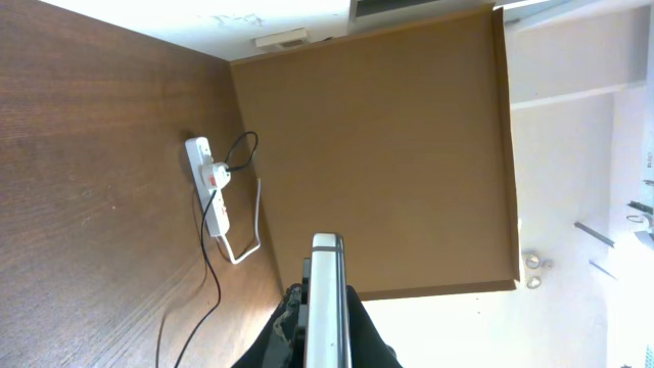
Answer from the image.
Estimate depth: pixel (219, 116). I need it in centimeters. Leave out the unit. 84.4
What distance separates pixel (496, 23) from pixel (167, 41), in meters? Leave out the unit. 0.824
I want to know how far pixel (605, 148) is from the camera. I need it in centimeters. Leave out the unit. 250.5
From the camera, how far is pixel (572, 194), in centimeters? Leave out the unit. 261.6
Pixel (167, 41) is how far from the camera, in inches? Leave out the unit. 25.1
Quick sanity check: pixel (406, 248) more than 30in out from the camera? yes
